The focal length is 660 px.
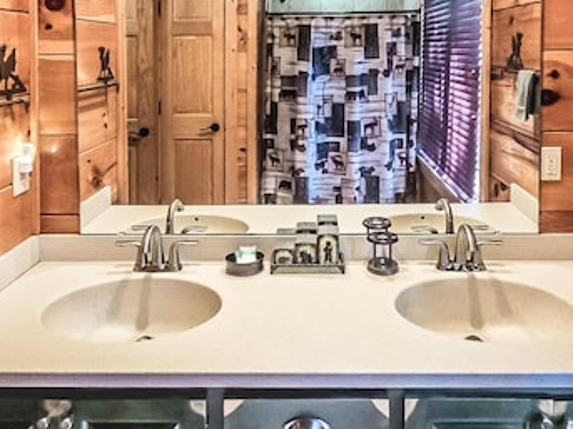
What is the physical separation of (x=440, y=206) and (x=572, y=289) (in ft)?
1.39

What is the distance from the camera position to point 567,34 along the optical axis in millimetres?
1794

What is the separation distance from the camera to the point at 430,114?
74.6 inches

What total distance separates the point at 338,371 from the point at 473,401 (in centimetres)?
27

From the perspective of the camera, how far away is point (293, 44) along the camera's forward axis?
6.13ft

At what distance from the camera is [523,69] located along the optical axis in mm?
1842

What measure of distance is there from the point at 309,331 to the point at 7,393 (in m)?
0.62

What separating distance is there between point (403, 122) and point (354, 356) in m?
0.81

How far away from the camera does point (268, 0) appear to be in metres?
1.83

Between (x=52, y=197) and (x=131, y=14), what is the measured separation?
0.58m

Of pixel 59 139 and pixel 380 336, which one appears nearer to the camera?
pixel 380 336

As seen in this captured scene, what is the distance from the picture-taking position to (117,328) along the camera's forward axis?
5.89 feet

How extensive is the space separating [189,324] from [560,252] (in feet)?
3.48

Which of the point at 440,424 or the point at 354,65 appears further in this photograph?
the point at 354,65

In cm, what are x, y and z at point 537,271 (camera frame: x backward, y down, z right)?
(-181, 15, 69)

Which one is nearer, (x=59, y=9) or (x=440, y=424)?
(x=440, y=424)

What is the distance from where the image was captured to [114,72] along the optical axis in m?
1.90

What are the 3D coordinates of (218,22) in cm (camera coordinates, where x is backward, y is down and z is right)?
(-185, -55, -20)

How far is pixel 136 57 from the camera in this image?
1.89 meters

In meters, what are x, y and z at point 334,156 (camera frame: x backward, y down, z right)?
(-1.94, -0.18, 0.14)

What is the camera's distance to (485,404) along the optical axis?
132 cm
